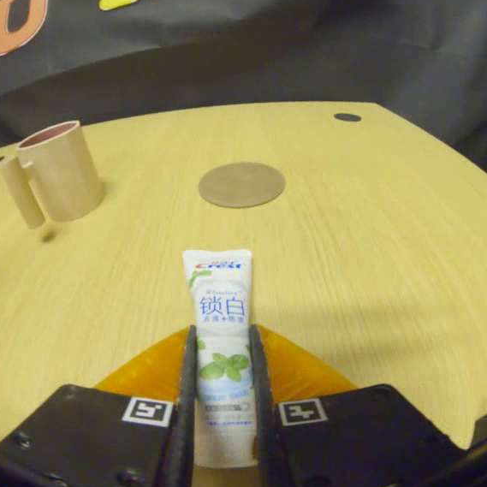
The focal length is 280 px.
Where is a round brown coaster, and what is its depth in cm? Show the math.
Pixel: (244, 184)
Edge pixels: (198, 185), (284, 185)
Apparent size = 284 - 198 = 86 px
True size ≈ 9.1 cm
Depth = focal length × true size / apparent size = 280 × 9.1 / 86 = 29.6 cm
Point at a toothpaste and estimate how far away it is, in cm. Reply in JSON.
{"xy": [216, 270], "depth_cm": 17.5}
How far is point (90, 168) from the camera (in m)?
0.262
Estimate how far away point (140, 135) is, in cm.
47.8
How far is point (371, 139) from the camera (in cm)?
37.5
